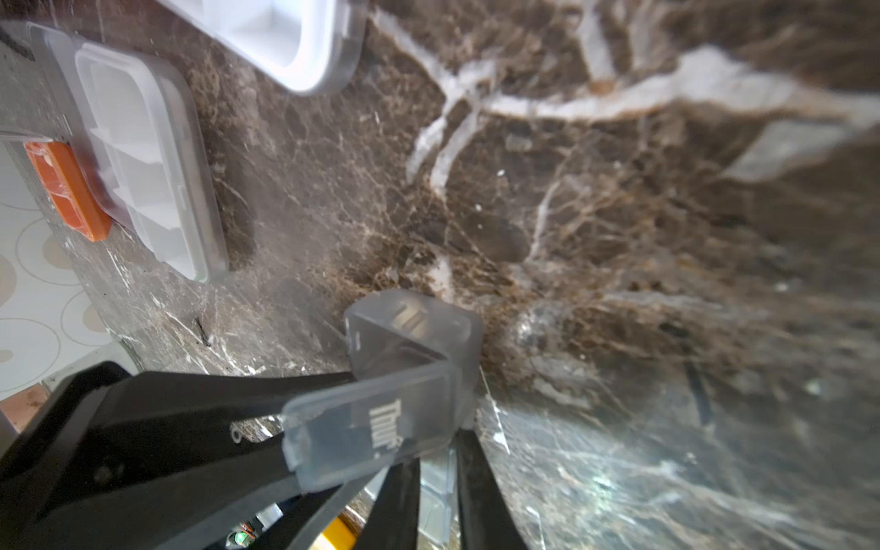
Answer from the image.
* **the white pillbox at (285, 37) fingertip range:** 12 cm
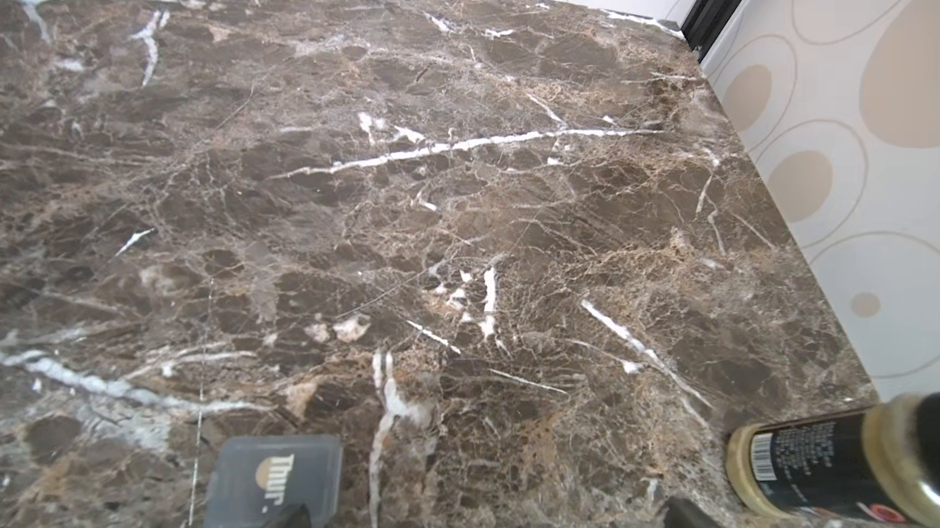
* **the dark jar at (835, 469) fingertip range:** 13 cm
